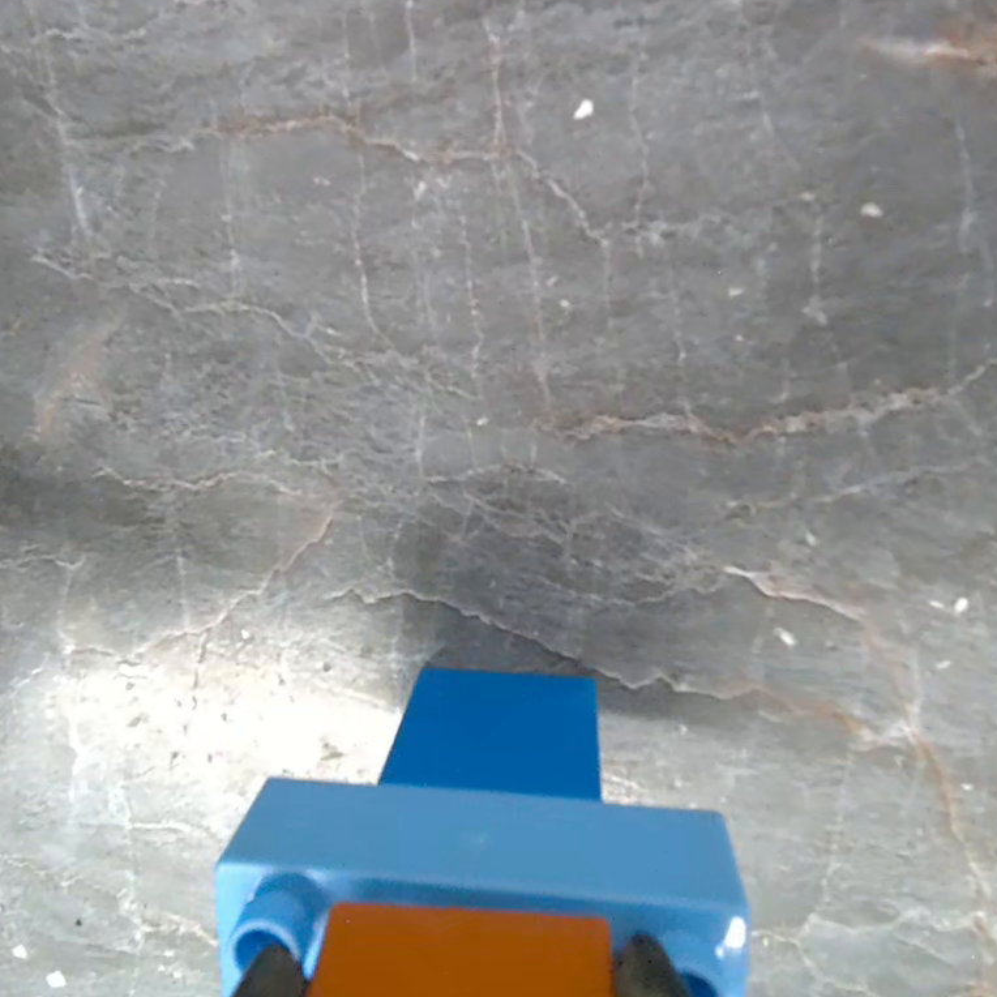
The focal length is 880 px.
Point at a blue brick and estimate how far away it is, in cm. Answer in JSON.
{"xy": [493, 732], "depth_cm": 14.2}
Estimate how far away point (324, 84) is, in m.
0.14
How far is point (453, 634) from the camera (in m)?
0.16
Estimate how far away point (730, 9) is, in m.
0.13
